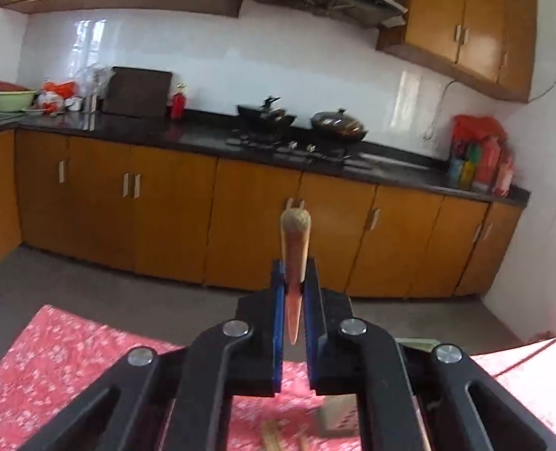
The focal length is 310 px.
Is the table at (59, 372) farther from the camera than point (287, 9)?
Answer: no
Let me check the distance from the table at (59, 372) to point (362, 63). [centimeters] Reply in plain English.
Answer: In the real scene, the table at (59, 372) and point (362, 63) are separated by 204.7cm, point to point.
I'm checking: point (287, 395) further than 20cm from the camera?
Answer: yes
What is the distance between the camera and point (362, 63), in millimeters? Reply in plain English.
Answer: Along the camera's viewing axis, point (362, 63) is 1715mm out.
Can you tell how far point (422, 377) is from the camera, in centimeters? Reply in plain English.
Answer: Relative to the camera, point (422, 377) sits at a depth of 7.0cm.
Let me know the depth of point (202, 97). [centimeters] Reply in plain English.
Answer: The z-distance from the camera to point (202, 97) is 171.6cm.
